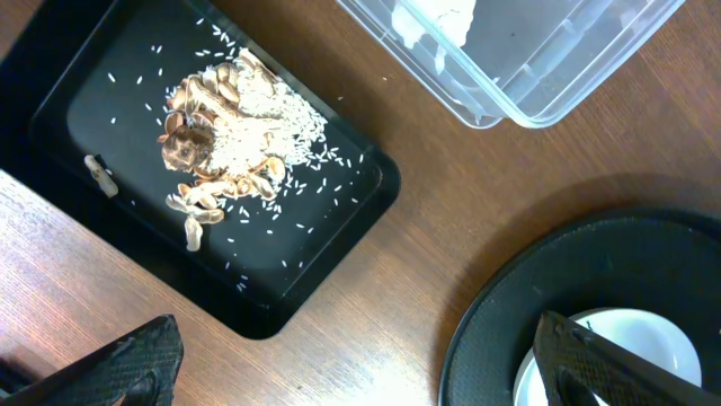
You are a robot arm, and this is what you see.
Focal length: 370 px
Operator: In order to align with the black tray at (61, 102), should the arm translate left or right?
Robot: Left.
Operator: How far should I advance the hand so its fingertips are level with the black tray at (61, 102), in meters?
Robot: 0.223 meters in the pointing direction.
